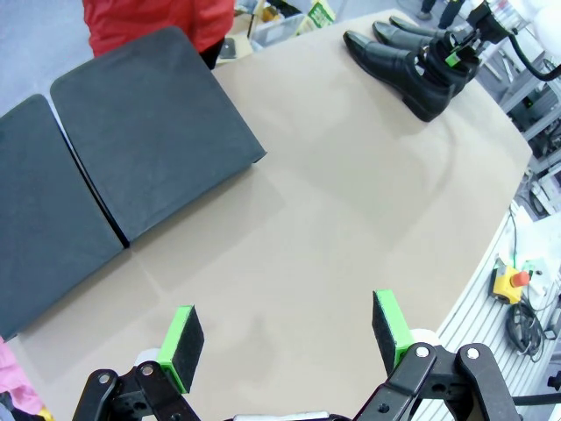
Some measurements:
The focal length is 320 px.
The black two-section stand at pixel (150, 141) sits 36.6 cm from the camera.
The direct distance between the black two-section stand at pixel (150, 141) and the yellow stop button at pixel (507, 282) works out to 80.5 cm.
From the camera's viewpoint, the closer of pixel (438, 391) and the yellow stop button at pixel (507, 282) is pixel (438, 391).
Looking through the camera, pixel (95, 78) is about 34.2 cm away.
